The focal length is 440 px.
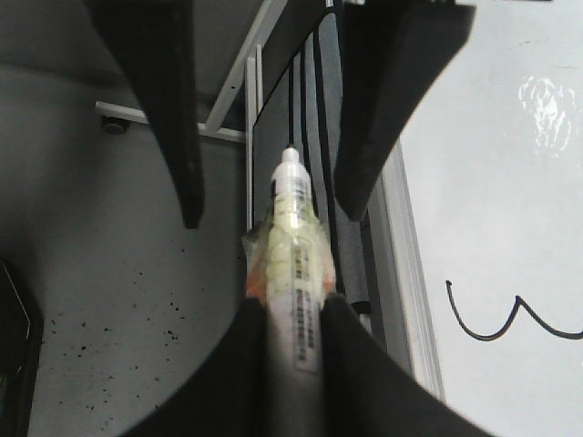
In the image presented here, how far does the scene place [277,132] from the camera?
67.4 centimetres

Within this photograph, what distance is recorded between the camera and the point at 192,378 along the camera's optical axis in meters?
0.078

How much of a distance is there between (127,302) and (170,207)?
26.1cm

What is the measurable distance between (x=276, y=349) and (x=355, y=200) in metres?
0.066

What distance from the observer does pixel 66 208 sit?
3.415 feet

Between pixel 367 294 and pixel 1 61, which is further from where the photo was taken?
pixel 1 61

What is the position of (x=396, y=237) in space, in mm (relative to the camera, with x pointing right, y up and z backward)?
(78, -22, -344)

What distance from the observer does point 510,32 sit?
34.6 cm

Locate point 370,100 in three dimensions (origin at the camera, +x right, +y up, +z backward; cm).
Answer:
(2.2, 3.2, -13.2)

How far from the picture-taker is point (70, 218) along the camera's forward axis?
103.6 cm

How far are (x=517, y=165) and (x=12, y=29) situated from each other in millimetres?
1101

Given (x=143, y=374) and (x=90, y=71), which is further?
(x=90, y=71)

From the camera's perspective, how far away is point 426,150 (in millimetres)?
358

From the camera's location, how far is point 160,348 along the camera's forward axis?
1.010m

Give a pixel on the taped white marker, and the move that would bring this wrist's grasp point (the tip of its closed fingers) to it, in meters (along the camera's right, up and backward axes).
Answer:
[293, 264], offset (-0.001, 0.017, 0.001)

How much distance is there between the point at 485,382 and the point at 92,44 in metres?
1.065

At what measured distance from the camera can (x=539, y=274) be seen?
0.286 metres
